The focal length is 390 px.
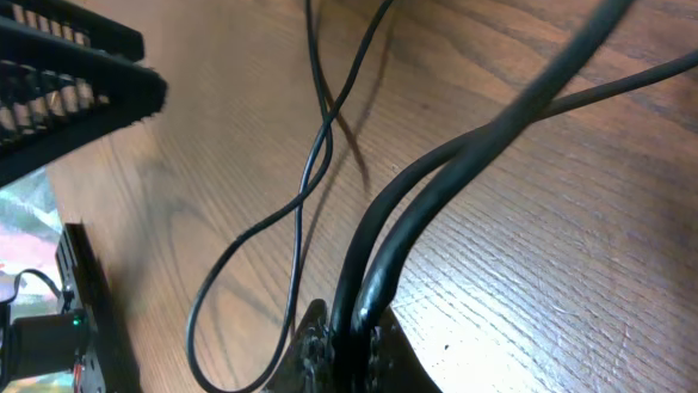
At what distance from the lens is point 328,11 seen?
26.7cm

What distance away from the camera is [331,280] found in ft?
0.771

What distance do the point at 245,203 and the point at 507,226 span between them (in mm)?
200

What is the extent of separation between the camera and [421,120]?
8.21 inches

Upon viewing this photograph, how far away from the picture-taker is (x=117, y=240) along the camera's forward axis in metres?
0.470

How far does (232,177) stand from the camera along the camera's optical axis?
32.0 centimetres

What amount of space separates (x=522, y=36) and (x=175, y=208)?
0.332 m

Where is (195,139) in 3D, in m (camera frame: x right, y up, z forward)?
(-0.149, 0.055, 0.369)

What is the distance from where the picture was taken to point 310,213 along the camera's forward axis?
0.254m

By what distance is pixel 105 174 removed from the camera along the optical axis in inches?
20.63

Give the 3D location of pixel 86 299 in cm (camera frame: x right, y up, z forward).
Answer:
(-31.2, -12.2, 44.8)

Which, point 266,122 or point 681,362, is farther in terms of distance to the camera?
point 266,122

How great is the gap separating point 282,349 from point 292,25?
23.4cm

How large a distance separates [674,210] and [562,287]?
0.047 metres

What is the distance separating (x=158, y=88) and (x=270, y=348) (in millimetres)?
190

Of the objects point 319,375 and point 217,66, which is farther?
point 217,66

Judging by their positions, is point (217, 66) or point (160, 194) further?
point (160, 194)

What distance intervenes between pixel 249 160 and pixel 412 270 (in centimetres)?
16.7

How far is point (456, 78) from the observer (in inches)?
7.81

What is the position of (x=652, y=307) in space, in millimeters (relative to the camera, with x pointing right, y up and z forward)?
(107, -39, 138)

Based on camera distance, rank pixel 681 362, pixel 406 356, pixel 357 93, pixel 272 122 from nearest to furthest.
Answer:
1. pixel 406 356
2. pixel 681 362
3. pixel 357 93
4. pixel 272 122

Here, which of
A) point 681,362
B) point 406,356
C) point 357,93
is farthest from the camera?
point 357,93

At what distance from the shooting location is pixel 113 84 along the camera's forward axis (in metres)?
0.133
